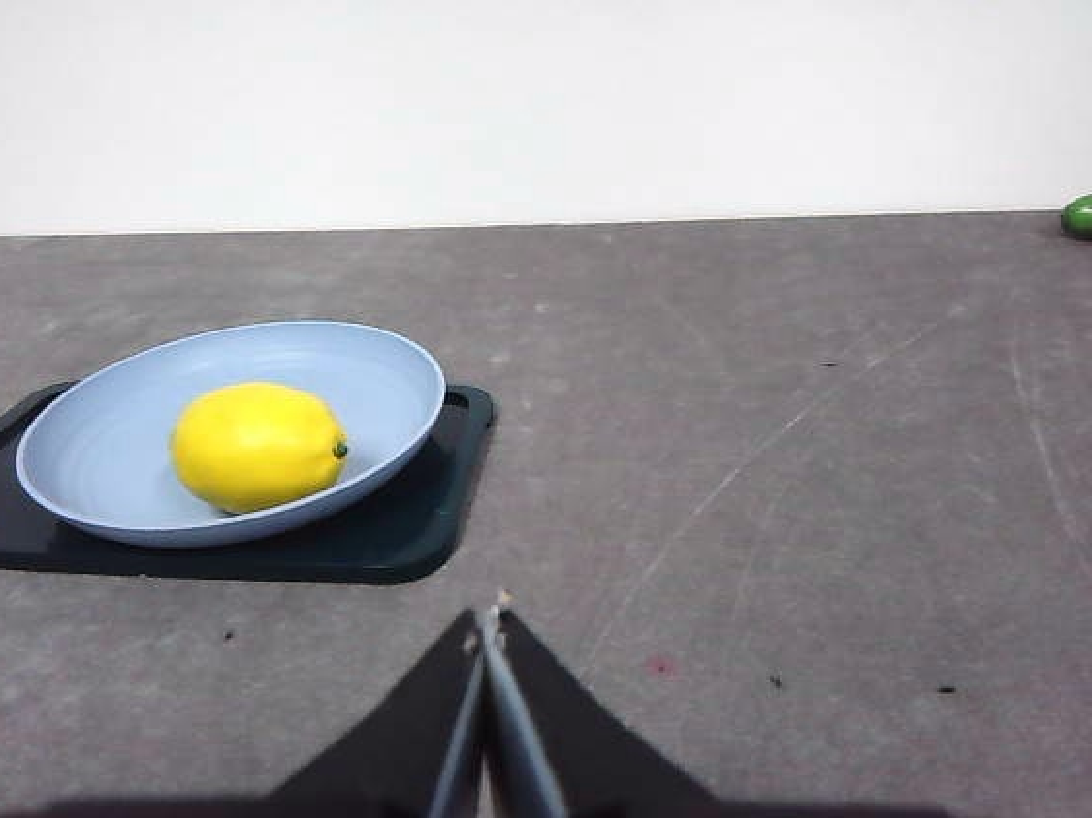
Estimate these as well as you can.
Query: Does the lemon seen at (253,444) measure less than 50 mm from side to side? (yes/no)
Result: no
